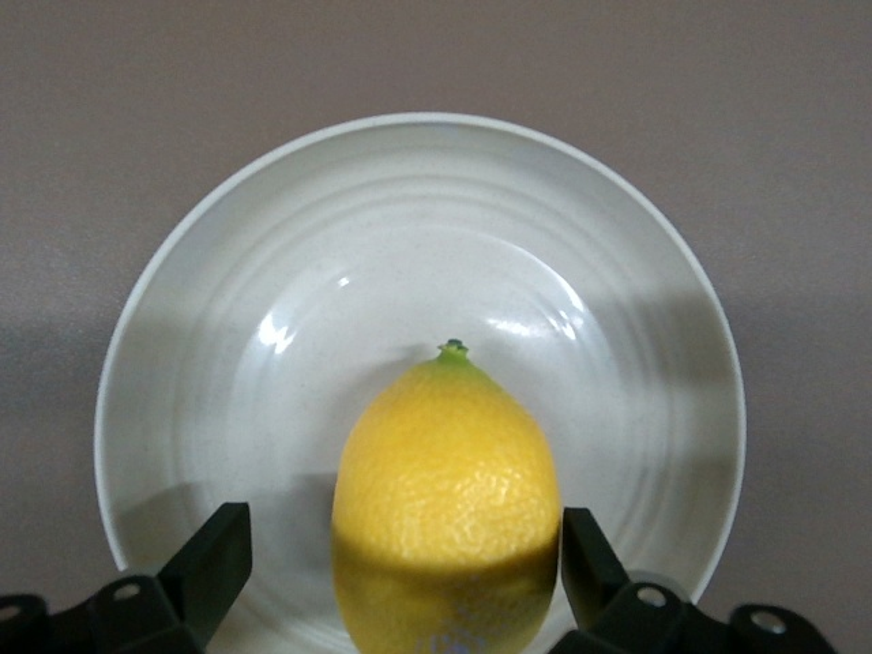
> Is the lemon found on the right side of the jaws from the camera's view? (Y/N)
Y.
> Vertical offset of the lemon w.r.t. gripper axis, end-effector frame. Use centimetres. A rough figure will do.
3cm up.
